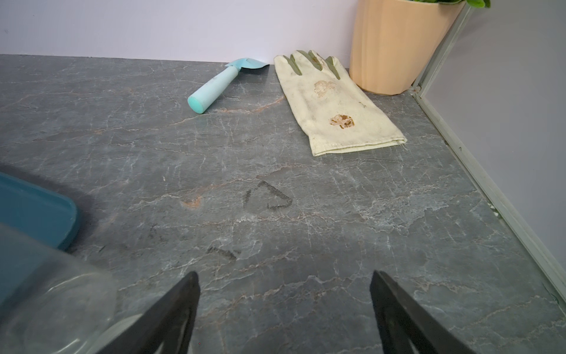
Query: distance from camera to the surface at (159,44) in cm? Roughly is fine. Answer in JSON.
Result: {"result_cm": 37}
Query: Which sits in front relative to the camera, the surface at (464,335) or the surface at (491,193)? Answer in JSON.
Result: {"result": "surface at (464,335)"}
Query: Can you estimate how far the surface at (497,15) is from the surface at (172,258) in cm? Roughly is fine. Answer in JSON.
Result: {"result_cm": 48}
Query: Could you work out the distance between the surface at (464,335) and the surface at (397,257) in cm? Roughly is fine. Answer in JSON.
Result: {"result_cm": 6}
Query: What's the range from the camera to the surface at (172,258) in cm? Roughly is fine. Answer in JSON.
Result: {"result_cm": 17}
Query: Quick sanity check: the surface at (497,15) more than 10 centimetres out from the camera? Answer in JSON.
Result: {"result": true}
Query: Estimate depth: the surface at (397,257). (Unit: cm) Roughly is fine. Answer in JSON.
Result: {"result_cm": 17}
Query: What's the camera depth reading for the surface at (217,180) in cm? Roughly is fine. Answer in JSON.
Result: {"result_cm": 22}
